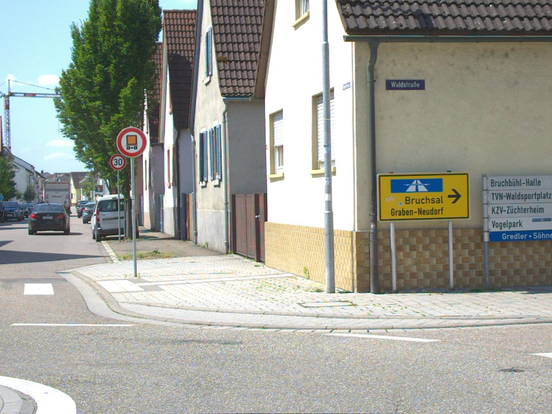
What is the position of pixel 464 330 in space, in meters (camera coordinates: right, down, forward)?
(2.21, 1.43, 13.79)

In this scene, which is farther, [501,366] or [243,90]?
[243,90]

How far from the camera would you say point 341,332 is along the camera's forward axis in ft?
45.7

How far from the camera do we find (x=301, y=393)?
8723 millimetres

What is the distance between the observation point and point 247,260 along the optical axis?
28.1 m

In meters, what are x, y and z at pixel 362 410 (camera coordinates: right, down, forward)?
(0.59, 1.37, 8.04)

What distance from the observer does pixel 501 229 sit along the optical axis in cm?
1762

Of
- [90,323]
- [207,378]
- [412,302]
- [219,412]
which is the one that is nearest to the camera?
[219,412]

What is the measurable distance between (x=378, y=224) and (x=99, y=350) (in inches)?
257

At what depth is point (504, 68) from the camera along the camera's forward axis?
1773cm

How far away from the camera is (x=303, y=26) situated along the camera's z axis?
21755 mm

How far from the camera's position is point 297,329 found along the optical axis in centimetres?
1404

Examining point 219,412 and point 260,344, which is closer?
point 219,412

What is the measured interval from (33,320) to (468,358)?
6630mm

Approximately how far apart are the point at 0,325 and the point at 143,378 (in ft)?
18.0

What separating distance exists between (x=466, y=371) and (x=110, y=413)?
10.4 ft

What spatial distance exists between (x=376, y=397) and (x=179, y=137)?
4061 centimetres

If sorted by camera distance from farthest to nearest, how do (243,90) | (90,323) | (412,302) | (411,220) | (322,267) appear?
1. (243,90)
2. (322,267)
3. (411,220)
4. (412,302)
5. (90,323)

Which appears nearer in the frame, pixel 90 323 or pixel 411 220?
pixel 90 323

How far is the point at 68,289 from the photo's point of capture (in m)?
21.0

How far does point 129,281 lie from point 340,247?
6267 millimetres

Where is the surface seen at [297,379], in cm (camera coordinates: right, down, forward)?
(17, 136, 939)

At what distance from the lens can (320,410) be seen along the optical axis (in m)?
8.09
